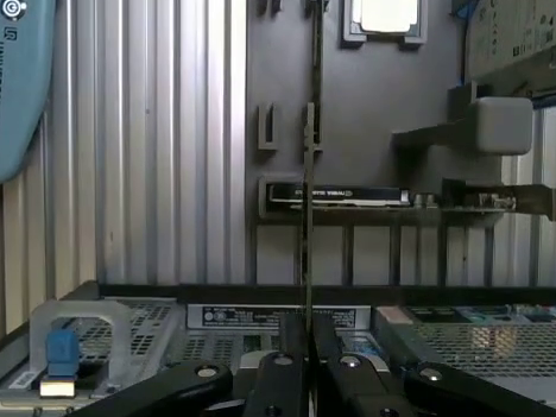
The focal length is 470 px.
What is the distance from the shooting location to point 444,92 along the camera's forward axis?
372 mm

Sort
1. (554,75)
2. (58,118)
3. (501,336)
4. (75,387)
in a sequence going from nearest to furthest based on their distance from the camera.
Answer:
1. (75,387)
2. (554,75)
3. (501,336)
4. (58,118)

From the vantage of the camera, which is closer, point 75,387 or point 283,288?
point 75,387

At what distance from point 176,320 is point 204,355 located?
0.104 feet

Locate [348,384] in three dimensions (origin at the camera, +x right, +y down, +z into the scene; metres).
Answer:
(0.015, 0.038, 0.101)

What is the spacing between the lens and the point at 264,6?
357 millimetres

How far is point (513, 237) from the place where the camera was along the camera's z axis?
1.302ft

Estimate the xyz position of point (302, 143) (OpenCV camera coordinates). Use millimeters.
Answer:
(19, -51, 366)

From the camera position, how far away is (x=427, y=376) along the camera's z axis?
104 mm

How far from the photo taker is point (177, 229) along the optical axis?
37.1 centimetres

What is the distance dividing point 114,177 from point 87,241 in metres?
0.055

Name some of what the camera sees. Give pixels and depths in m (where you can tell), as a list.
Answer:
- square silver processor (385, 2): 0.350 m
- holder (360, 95): 0.367 m
- hard drive (541, 5): 0.277 m
- metal bracket (536, 200): 0.278 m
- ram (307, 202)

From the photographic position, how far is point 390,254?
39.1cm

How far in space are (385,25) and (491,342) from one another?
236mm

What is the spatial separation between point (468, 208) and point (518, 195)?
0.032m

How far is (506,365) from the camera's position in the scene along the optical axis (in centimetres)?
26.6

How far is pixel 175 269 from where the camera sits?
0.373 metres

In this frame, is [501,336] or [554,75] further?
[501,336]
